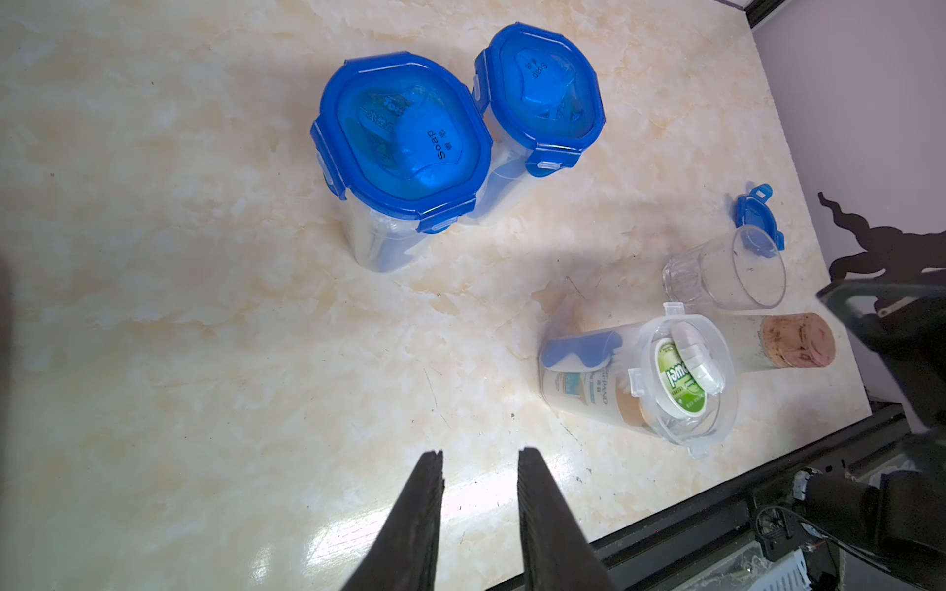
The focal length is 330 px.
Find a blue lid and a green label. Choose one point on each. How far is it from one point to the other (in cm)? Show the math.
Blue lid: pixel (399, 132), depth ≈ 16.1 cm
Green label: pixel (688, 395), depth ≈ 20.0 cm
Offset across the image ≈ 21.2 cm
Depth offset = 20.0 - 16.1 = 3.9 cm
Total distance = √(offset across the image² + depth offset²) = √(21.2² + 3.9²) = 21.6 cm
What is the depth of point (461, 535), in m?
0.27
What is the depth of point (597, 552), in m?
0.31
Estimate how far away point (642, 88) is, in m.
0.47
